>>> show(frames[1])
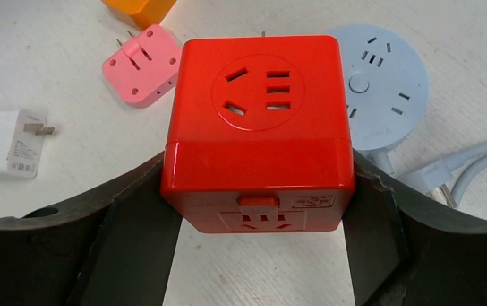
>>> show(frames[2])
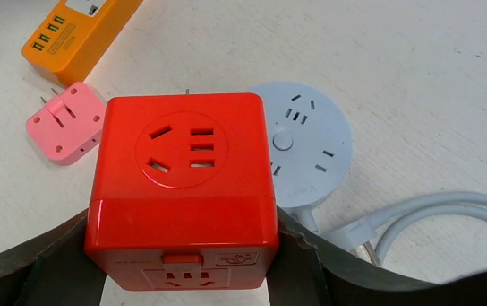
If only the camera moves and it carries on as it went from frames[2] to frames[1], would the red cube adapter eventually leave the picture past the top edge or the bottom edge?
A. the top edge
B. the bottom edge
A
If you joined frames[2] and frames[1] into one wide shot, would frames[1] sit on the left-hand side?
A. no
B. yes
B
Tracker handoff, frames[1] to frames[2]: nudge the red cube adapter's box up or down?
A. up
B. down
B
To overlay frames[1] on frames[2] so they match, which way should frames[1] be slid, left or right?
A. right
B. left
B
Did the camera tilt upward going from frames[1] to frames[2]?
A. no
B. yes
B
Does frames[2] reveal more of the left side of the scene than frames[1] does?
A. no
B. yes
A
